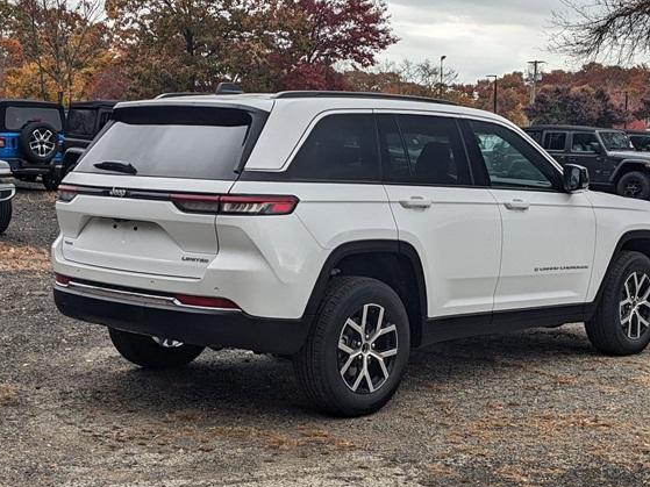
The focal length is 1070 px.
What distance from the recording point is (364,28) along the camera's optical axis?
36.7 metres

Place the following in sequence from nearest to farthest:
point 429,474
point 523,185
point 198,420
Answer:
1. point 429,474
2. point 198,420
3. point 523,185

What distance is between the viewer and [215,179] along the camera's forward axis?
5379mm

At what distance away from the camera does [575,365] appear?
284 inches

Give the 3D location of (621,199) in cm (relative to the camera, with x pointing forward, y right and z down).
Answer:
(756, 211, -31)

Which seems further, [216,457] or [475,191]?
[475,191]

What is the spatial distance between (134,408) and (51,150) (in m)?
16.2

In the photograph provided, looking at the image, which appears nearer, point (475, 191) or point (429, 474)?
point (429, 474)

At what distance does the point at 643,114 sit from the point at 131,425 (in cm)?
6348

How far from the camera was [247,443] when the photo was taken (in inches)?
206

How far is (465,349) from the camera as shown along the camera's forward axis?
7.79 meters

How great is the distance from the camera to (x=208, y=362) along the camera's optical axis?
7.28 m

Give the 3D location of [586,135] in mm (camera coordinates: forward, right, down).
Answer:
(23363, 5744, -2374)

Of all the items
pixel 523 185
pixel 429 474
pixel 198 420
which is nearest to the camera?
pixel 429 474

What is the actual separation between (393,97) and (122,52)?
28.4m

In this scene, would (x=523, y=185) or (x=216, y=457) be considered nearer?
(x=216, y=457)

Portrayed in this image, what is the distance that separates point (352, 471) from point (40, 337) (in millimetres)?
3877

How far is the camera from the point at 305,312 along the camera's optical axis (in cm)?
544

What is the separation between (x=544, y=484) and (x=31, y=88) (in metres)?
44.8

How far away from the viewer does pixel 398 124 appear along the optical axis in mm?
6217

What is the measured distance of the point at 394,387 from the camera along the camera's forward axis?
19.4 ft

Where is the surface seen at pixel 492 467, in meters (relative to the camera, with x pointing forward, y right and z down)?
(4.85, 0.76, 1.02)

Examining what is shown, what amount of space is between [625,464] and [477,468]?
0.70 m
